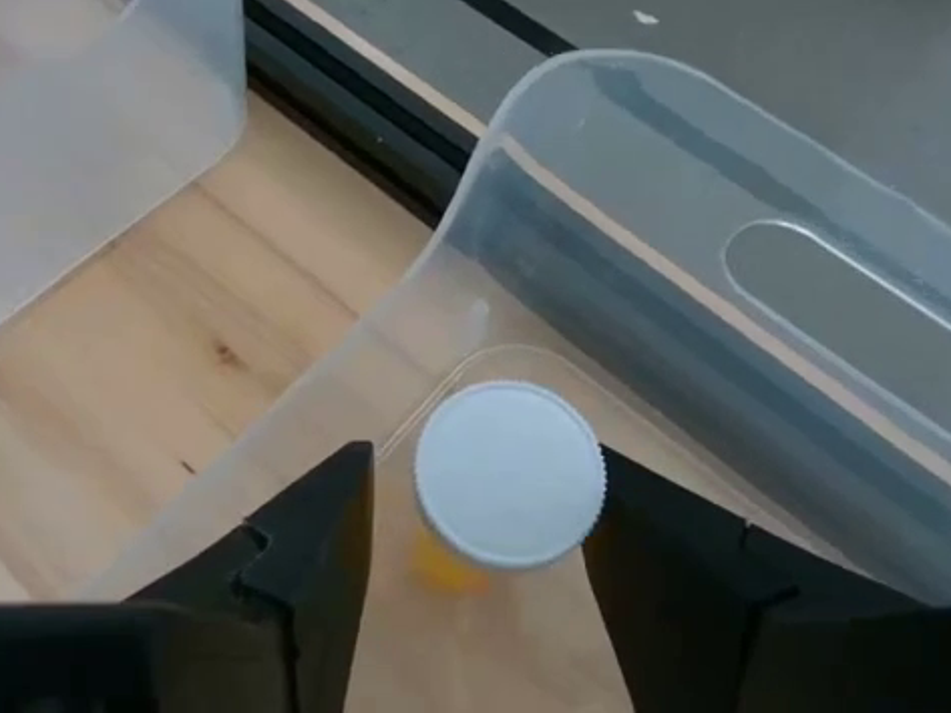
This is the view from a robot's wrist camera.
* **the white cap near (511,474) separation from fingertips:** 32 millimetres.
